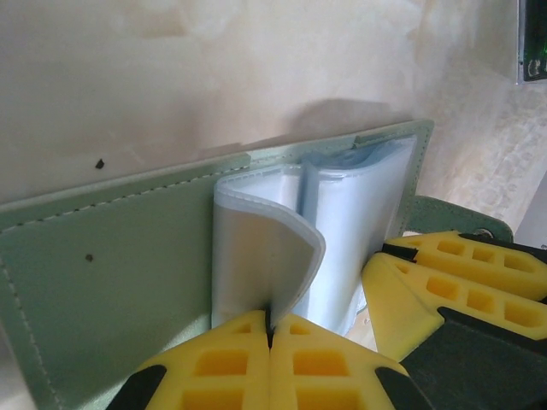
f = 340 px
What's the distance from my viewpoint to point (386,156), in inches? Roughly 4.9in.
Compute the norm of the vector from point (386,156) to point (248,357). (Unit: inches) Roughly 3.5in.
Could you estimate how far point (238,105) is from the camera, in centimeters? Roughly 8.1cm.
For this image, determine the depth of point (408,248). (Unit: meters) Roughly 0.140m.
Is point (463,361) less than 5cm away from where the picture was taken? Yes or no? No.
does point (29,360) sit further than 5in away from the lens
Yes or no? No.
